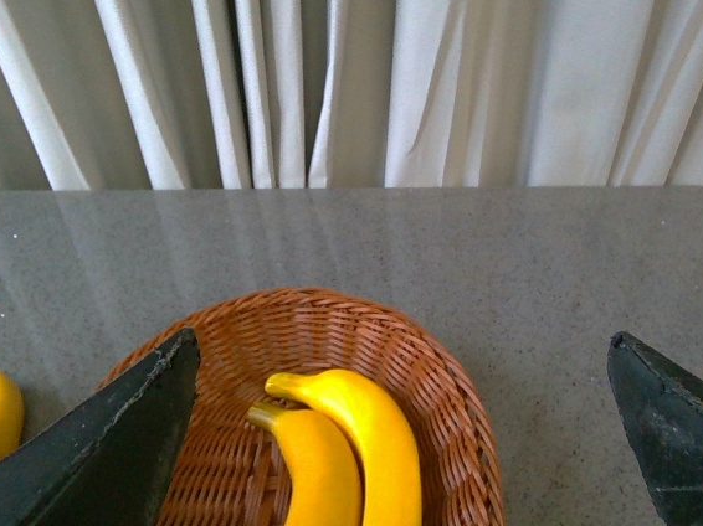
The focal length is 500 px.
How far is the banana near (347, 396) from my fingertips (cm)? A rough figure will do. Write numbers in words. Twenty-three centimetres.
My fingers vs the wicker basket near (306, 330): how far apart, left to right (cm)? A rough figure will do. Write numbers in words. Five centimetres left.
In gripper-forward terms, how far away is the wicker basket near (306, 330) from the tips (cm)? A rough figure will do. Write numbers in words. Twenty-one centimetres.
